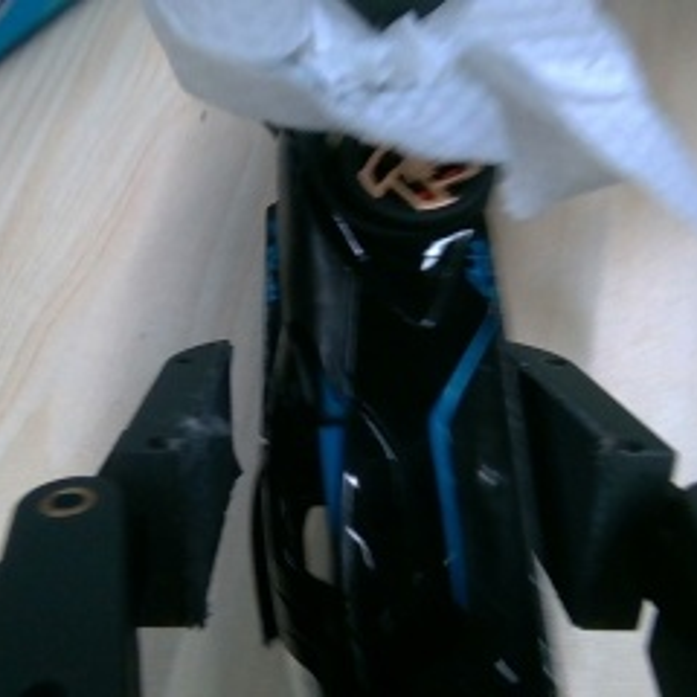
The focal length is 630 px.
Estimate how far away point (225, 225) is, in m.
0.16
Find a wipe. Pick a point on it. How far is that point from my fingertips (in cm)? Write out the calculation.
Where the fingertips would meet: pixel (361, 390), depth ≈ 11.4 cm
Wipe: pixel (498, 79), depth ≈ 9.1 cm
Forward = object depth − fingertip depth = 9.1 − 11.4 = -2.3 cm
Right of the fingertips ≈ 1.8 cm
Down from the fingertips ≈ -4.7 cm
Total distance = √(forward² + right² + down²) = √((-2.3)² + 1.8² + (-4.7)²) = 5.5 cm
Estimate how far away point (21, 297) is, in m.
0.16
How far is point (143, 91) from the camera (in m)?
0.18
